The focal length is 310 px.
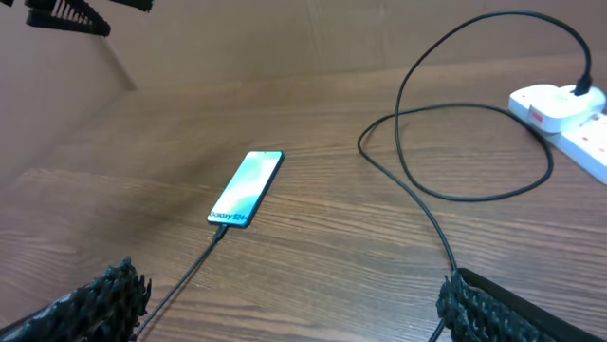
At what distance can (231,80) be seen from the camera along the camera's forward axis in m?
0.854

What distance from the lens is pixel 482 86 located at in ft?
1.722

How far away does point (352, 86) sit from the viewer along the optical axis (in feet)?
2.126

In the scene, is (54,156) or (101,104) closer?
(54,156)

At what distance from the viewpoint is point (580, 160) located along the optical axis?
1.177ft

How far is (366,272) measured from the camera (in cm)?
34.5

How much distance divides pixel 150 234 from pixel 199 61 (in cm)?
54.2

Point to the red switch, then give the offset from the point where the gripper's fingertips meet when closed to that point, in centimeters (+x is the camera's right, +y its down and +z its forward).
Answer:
(539, 116), offset (30.1, -10.2, 28.9)

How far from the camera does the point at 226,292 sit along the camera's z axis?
0.377 m

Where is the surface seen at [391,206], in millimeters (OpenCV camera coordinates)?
(118, 48, 400)

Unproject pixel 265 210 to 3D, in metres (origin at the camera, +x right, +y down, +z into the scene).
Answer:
(-0.053, 0.061, 0.459)

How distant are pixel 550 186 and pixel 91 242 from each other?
0.677 m

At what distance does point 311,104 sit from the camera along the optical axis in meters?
0.646

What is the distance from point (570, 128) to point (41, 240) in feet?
2.805

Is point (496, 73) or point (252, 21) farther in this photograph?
point (252, 21)

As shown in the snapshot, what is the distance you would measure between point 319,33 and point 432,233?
501 mm

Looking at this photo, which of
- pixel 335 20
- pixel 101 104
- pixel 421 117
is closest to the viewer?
pixel 421 117

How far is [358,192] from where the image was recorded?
0.433 metres
